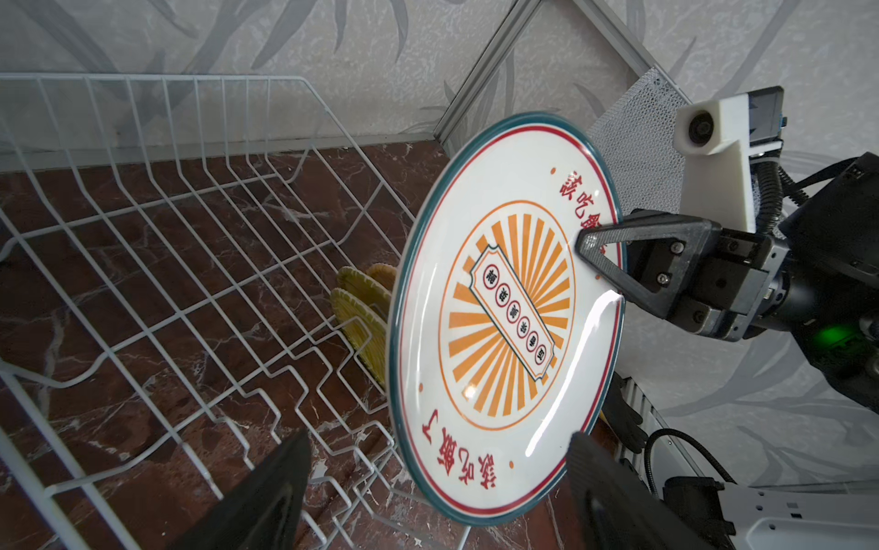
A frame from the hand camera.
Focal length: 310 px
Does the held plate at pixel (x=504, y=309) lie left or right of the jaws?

Right

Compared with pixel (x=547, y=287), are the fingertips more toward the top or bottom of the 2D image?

Bottom

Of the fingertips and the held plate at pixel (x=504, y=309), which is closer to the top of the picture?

The held plate at pixel (x=504, y=309)

